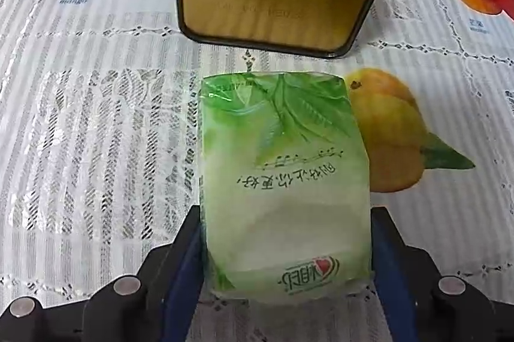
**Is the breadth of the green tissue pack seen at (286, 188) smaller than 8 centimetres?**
Yes.

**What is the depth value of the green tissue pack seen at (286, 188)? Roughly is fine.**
11 centimetres.

